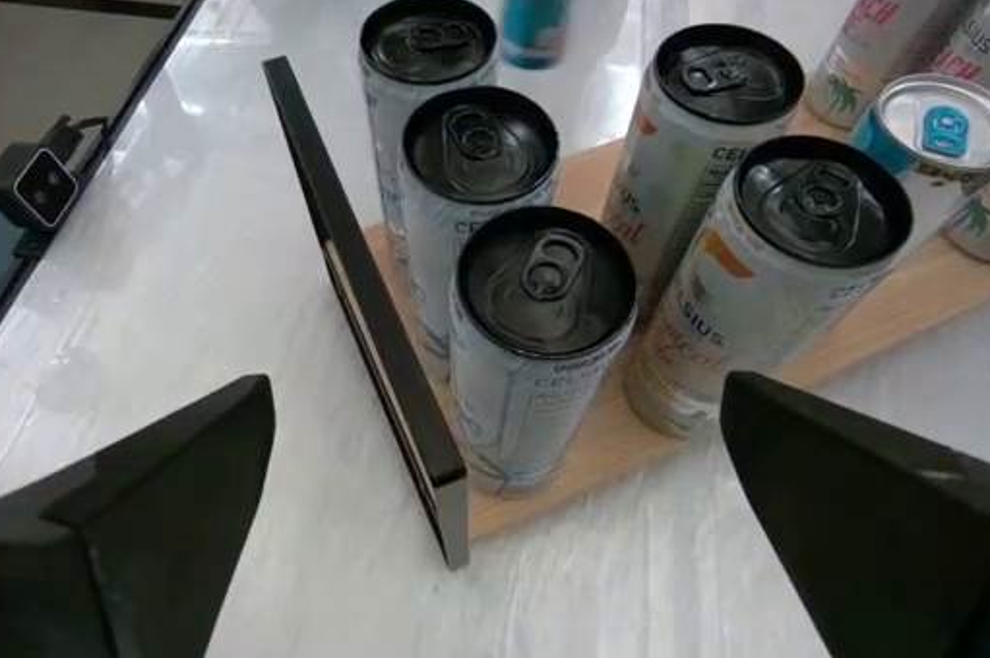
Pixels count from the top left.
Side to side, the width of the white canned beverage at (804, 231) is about 5.7 cm.
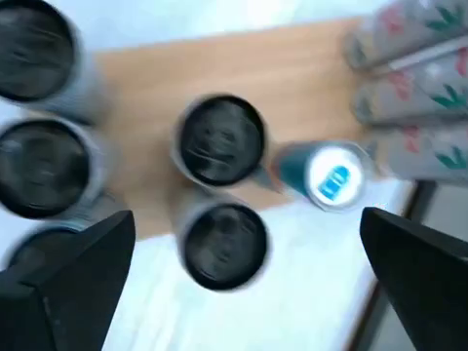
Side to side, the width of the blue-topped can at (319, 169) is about 4.7 cm.
